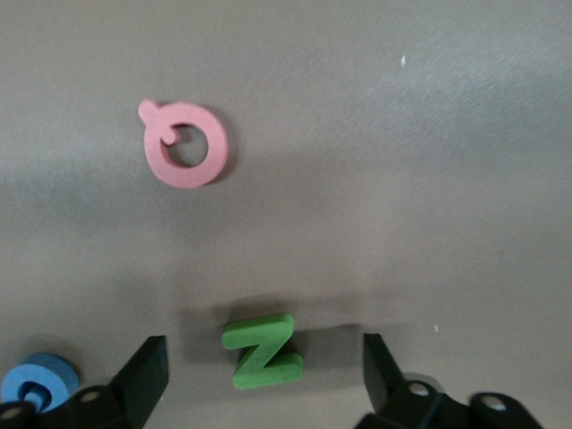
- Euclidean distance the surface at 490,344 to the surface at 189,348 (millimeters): 136
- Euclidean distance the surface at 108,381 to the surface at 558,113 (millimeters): 227
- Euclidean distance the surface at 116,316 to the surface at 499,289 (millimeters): 170
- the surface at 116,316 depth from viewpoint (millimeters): 157
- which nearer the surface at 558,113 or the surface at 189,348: surface at 558,113
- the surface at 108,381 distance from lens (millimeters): 164
